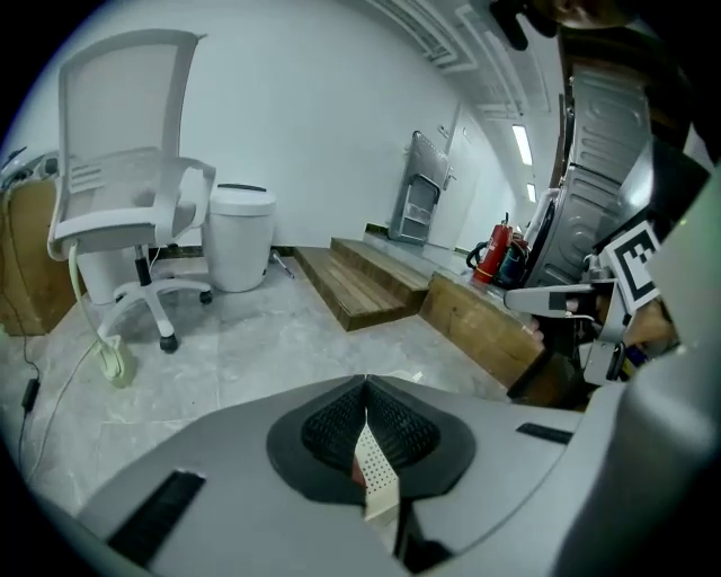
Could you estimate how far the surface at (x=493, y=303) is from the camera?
70.0 centimetres
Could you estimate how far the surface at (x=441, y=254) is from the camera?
180.5 centimetres
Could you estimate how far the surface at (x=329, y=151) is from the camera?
112.6 centimetres
